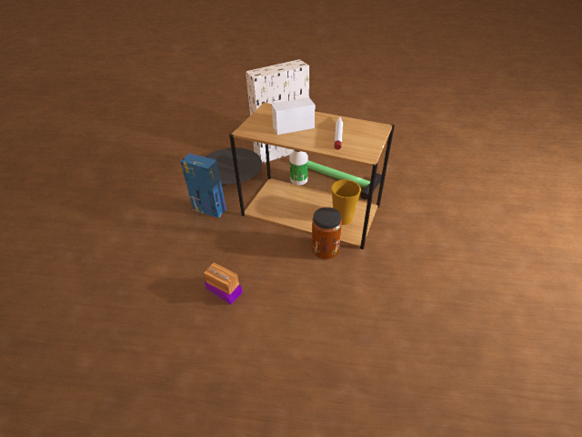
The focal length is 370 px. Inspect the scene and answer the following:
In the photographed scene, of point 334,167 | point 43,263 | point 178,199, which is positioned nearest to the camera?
point 43,263

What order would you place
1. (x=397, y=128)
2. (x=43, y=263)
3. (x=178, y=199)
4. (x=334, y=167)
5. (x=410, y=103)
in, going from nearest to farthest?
1. (x=43, y=263)
2. (x=178, y=199)
3. (x=334, y=167)
4. (x=397, y=128)
5. (x=410, y=103)

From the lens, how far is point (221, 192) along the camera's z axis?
1067 millimetres

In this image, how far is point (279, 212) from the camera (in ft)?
3.592

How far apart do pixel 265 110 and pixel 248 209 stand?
0.289m

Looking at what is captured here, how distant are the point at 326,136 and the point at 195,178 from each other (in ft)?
1.238

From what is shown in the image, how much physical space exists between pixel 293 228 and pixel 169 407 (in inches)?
20.88

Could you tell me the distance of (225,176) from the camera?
4.050 ft

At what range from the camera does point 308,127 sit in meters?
0.925

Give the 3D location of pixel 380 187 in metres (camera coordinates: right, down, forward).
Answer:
(0.254, -0.089, 1.061)

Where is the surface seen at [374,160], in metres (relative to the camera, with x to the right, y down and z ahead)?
(0.183, -0.127, 0.822)

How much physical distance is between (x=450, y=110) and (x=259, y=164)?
849mm

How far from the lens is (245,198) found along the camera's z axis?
1.154m

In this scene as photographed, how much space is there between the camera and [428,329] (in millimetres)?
818

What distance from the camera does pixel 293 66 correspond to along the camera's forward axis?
1.146 meters

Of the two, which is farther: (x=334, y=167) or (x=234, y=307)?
(x=334, y=167)

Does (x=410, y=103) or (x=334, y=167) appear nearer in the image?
(x=334, y=167)

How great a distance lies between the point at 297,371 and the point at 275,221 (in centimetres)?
43.6

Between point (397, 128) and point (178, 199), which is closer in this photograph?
point (178, 199)

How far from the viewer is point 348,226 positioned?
3.435 ft

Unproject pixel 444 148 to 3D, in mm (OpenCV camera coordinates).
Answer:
(544, -247, 1330)

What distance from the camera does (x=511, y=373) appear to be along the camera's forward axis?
743 mm

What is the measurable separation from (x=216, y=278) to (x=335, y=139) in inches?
16.42
